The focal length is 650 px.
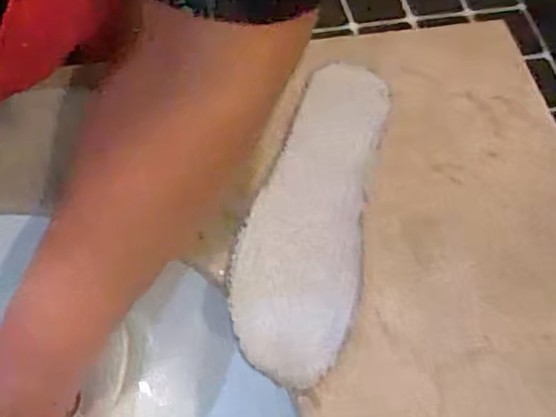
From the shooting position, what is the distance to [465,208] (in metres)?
0.446

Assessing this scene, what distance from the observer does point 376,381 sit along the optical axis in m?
0.388

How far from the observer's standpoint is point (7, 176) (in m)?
0.400

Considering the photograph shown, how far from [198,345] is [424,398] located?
15.1 centimetres

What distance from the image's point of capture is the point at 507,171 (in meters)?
0.465

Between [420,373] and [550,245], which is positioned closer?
[420,373]

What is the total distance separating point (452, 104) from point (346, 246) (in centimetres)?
14.3

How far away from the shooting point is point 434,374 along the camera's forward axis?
15.63 inches

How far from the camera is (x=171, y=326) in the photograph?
1.495ft

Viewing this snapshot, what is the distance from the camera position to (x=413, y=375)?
395 mm

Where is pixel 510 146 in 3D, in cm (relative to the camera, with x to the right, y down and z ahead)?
(15.5, -4.2, 47.3)

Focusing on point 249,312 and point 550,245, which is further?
point 550,245

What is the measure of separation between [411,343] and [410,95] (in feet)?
0.598

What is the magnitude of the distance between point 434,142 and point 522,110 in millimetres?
71

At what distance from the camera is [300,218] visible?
423 mm

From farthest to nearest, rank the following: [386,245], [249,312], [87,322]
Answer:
[386,245] > [249,312] > [87,322]

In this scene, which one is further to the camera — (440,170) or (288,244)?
(440,170)

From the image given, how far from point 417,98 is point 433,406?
21.5 centimetres

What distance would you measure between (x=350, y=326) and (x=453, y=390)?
0.067 metres

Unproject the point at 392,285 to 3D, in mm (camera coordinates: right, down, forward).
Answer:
(69, 47, 415)

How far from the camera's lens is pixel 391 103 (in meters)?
0.476

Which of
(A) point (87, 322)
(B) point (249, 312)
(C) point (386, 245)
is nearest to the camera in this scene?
(A) point (87, 322)

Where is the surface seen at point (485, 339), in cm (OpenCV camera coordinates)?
(12.0, 7.8, 41.1)
